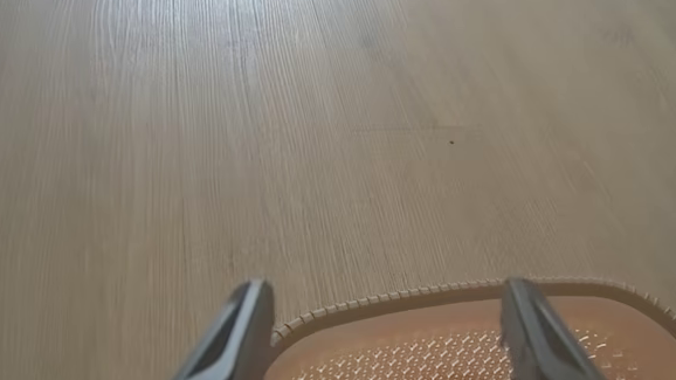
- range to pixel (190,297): 20 in
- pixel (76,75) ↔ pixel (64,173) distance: 6 in
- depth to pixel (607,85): 30 in
